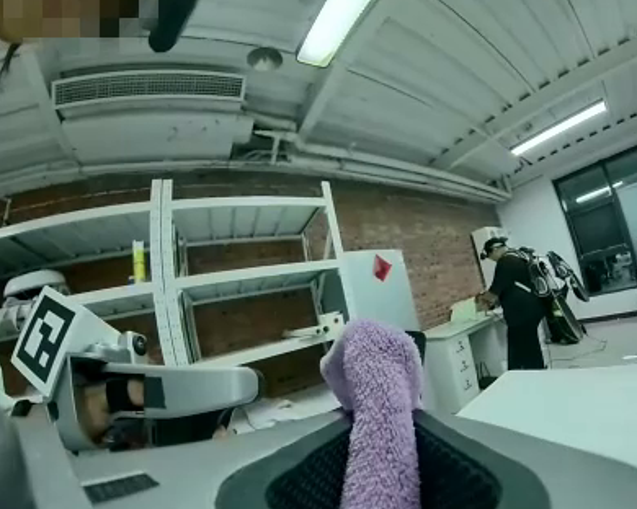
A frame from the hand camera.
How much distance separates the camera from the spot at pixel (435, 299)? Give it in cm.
266.1 cm
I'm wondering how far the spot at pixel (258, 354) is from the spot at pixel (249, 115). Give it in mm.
1774 mm
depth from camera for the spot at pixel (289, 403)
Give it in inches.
55.6 in
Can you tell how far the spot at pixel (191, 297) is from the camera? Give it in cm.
170.8 cm
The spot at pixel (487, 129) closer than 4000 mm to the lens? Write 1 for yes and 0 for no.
1
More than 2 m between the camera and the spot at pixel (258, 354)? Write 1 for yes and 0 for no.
0
